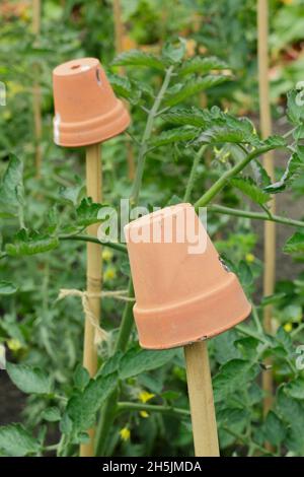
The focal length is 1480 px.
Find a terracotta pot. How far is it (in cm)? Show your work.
Position in the image: (179, 281)
Edges: (154, 212), (202, 339)
Size in the image = √((202 - 154)² + (339 - 212)²) = 136 px
True size ≈ 9.9 cm
Distance from the camera = focal length · true size / size in the image = 1480 · 9.9 / 136 = 107.7 cm
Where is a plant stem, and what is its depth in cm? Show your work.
Position in the image: (129, 307)
Edges: (101, 453), (171, 66)
Size in the image = √((171 - 101)² + (453 - 66)²) = 393 px
True size ≈ 36.2 cm
Distance from the camera = focal length · true size / size in the image = 1480 · 36.2 / 393 = 136.3 cm
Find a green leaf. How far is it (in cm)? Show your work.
Position in the image: (231, 133)
Edges: (198, 137), (254, 131)
Size in the image = √((254 - 198)² + (137 - 131)²) = 56 px
True size ≈ 4.4 cm
Distance from the camera = focal length · true size / size in the image = 1480 · 4.4 / 56 = 116.3 cm
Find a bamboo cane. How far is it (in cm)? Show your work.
Position in the image: (92, 272)
Edges: (89, 455), (95, 144)
Size in the image = √((95 - 89)² + (455 - 144)²) = 311 px
True size ≈ 28.5 cm
Distance from the camera = focal length · true size / size in the image = 1480 · 28.5 / 311 = 135.6 cm
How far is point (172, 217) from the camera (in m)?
1.073
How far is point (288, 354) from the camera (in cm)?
132.6
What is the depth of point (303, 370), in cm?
134.1
